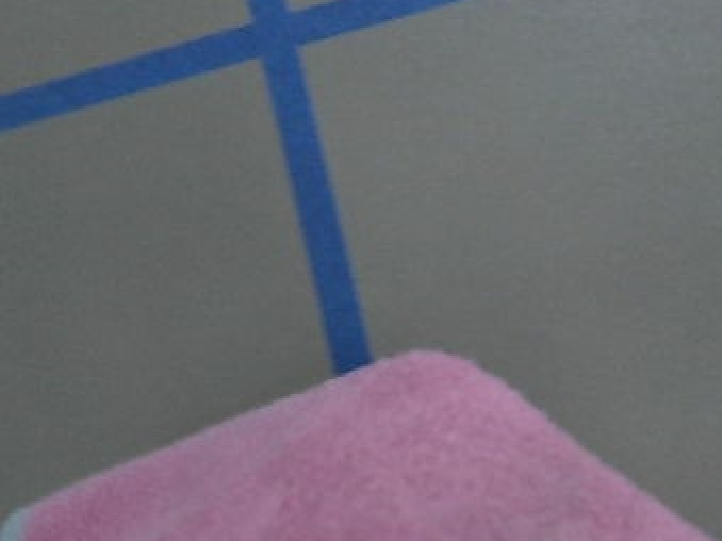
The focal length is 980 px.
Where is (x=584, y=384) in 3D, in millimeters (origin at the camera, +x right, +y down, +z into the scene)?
(54, 27, 232)

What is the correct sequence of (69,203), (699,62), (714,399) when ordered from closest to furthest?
(714,399) → (699,62) → (69,203)

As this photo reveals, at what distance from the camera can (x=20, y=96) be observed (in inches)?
10.91

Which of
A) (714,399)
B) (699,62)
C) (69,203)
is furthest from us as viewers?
(69,203)

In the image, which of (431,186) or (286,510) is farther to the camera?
(431,186)

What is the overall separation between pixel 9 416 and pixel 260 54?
0.368 feet

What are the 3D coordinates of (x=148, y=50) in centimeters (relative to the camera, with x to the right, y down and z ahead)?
(-5.5, -5.8, 27.4)

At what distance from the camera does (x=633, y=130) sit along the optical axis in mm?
246

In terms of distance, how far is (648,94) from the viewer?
247 mm

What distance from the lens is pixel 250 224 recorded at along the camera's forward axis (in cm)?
25.7

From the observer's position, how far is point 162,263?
0.259 metres

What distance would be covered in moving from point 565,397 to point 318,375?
0.200 ft

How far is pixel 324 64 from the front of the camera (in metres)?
0.265

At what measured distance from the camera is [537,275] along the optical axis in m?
0.241

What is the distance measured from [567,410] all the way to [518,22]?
0.333ft

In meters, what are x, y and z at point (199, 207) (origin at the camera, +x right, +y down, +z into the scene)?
(-0.041, -0.016, 0.261)

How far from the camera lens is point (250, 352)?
0.815 feet

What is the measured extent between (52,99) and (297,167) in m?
0.069

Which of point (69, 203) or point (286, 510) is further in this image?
point (69, 203)

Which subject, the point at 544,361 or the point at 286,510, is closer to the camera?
the point at 286,510

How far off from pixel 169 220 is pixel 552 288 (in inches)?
3.91

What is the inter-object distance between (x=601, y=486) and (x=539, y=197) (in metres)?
0.137

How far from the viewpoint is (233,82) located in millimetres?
268
